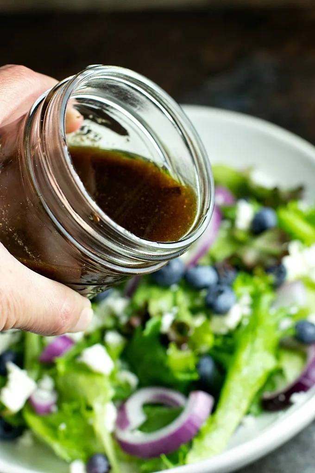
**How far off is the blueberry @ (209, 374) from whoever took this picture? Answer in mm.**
363 mm, roughly.

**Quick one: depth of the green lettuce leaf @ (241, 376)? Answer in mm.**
Somewhere near 355 mm.

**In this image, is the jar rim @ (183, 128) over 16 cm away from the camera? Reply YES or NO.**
YES

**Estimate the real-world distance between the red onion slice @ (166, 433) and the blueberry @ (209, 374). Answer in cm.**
About 3.2 cm apart.

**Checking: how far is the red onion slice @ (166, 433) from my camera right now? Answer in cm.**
Roughly 34.6 cm.

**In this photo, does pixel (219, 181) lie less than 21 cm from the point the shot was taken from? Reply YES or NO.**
NO

